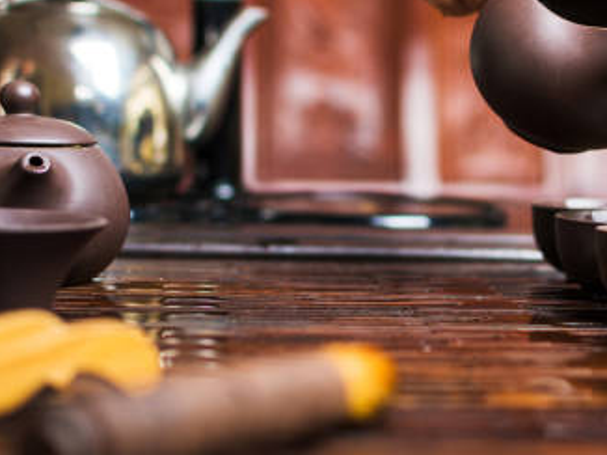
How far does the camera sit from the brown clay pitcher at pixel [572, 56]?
~61.5 centimetres
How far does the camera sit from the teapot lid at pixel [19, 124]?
~62.0 centimetres
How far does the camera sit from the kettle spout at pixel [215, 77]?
~95.5 centimetres
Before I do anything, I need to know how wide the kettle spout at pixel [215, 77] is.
~2.9 centimetres
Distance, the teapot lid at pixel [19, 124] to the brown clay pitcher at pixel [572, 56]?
~22.8 centimetres
